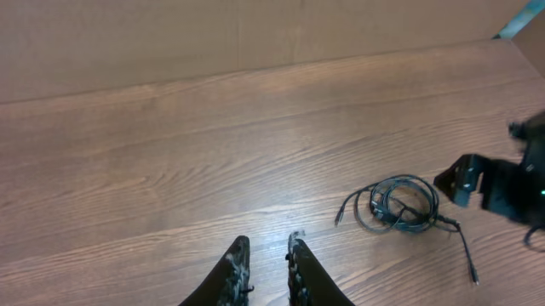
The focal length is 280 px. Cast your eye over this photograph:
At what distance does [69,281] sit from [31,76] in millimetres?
450

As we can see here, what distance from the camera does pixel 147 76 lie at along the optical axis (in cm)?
68.6

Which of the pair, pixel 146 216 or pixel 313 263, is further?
pixel 146 216

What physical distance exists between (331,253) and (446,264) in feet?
0.79

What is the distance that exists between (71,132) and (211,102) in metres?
0.32

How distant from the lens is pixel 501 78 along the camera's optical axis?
0.81 meters

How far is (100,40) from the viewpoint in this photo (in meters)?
0.57

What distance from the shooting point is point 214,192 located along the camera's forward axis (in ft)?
1.94

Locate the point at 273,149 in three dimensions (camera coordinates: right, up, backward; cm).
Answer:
(0.0, 1.0, -64.9)

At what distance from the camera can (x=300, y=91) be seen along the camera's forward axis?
2.396 ft

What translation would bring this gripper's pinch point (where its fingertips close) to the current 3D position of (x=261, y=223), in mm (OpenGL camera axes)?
(-23, -111, -475)

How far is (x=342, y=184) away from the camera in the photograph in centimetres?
62.2

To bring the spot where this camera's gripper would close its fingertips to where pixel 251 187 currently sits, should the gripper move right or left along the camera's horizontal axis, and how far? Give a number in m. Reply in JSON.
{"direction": "left", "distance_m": 0.047}

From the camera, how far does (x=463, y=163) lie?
35.0 cm

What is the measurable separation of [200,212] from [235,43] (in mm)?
401

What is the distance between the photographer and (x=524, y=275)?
564 millimetres

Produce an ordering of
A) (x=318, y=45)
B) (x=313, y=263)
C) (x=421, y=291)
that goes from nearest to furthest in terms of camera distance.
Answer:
(x=313, y=263), (x=421, y=291), (x=318, y=45)

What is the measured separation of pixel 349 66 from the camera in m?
0.78

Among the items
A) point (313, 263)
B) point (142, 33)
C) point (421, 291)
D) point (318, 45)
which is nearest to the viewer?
point (313, 263)

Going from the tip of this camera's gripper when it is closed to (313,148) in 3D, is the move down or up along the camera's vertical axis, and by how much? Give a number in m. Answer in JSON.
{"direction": "up", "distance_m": 0.046}

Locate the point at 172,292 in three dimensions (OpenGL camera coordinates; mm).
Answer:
(-185, -256, -503)

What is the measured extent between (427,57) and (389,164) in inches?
16.02

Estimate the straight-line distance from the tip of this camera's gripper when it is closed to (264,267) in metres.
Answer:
0.48

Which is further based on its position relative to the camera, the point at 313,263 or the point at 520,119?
the point at 520,119

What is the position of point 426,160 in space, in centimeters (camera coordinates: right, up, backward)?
(37.0, -1.6, -66.7)

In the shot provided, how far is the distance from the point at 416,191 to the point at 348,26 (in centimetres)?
43.8

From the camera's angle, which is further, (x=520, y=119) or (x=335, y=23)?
(x=520, y=119)
